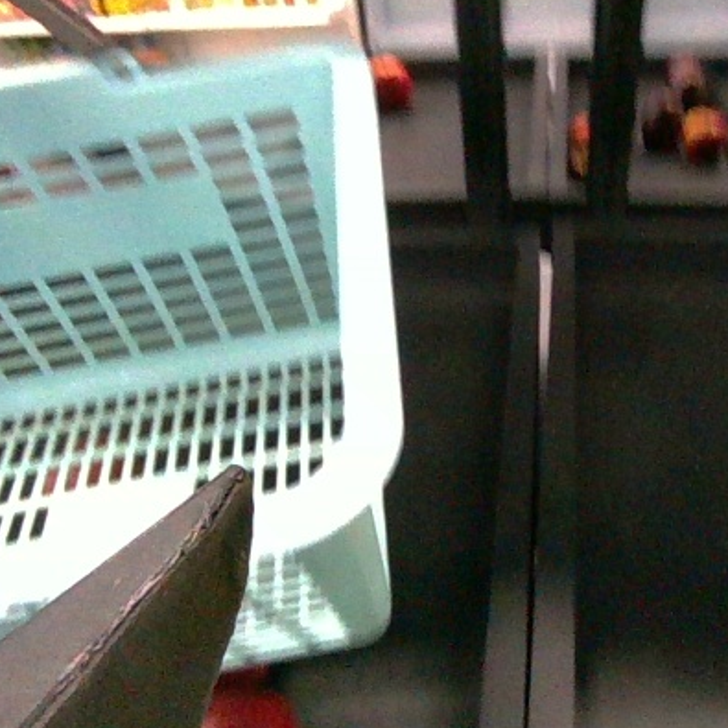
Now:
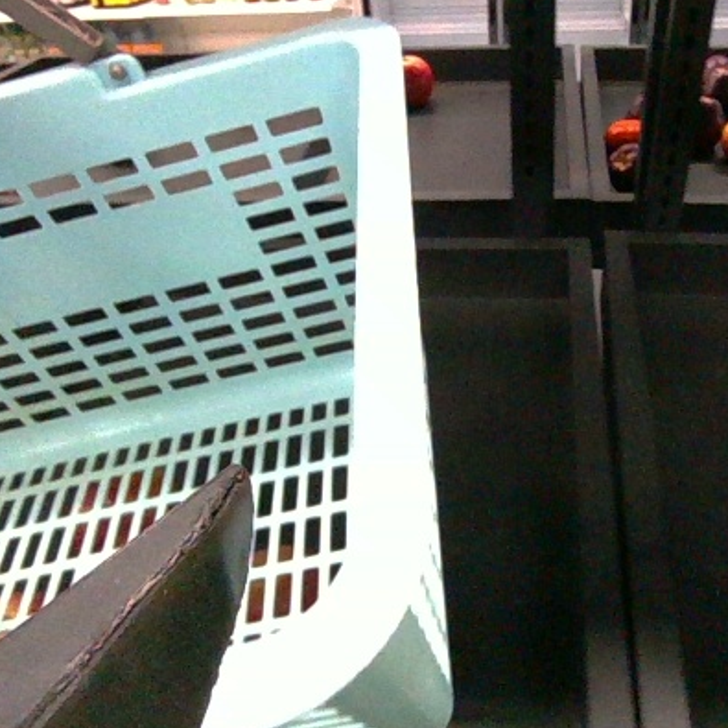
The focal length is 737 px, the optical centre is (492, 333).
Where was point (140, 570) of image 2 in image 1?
on the gripper
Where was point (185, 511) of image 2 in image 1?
on the gripper
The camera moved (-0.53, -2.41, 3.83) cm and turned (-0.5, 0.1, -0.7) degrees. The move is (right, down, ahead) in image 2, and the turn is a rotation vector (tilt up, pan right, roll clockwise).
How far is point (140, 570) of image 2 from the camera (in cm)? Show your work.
Match in image 1: it moves with the camera, so can't triangulate
Depth ≈ 7.5 cm
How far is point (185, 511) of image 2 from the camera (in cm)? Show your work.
Match in image 1: it moves with the camera, so can't triangulate
Depth ≈ 8.6 cm
